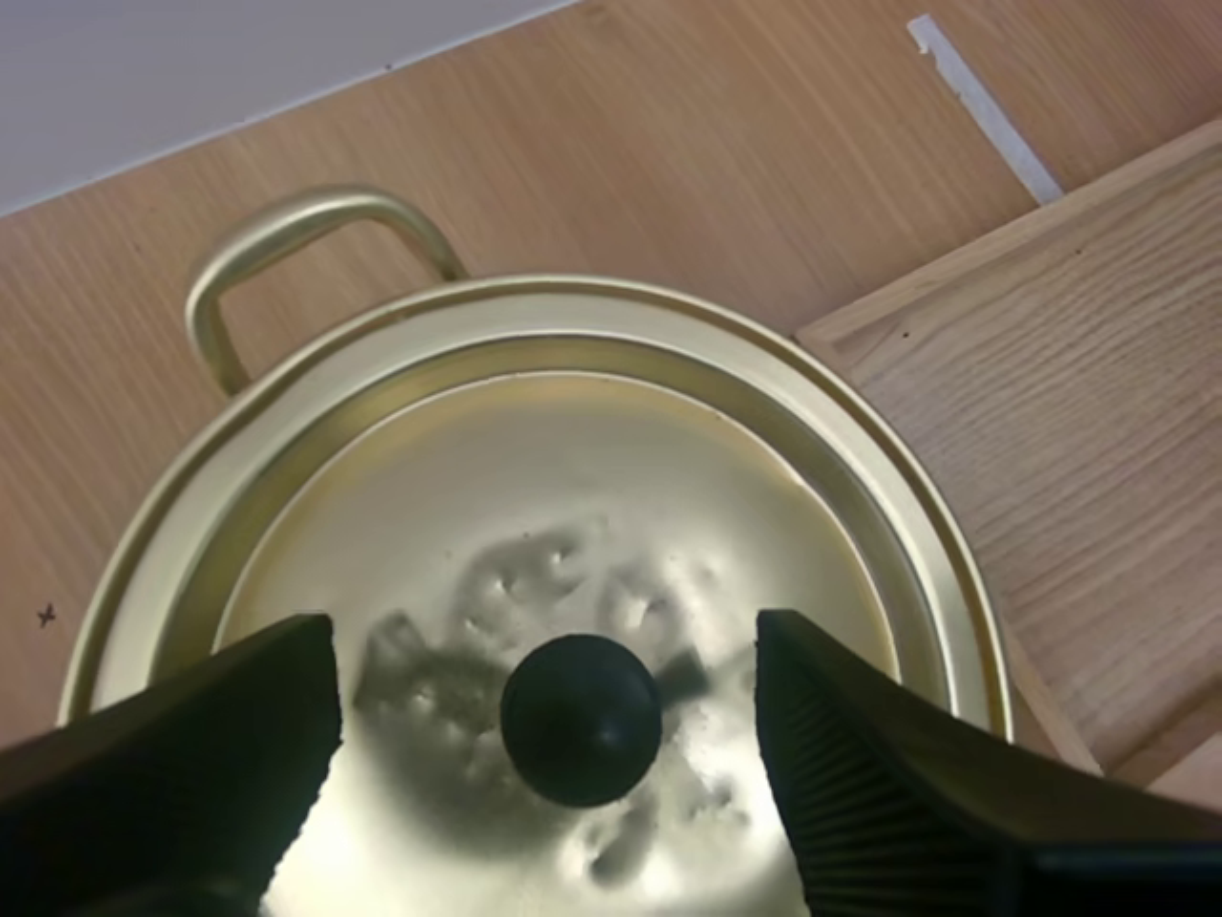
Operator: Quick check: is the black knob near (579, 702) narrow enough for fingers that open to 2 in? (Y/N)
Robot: Y
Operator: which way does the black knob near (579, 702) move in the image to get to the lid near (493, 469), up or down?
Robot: up
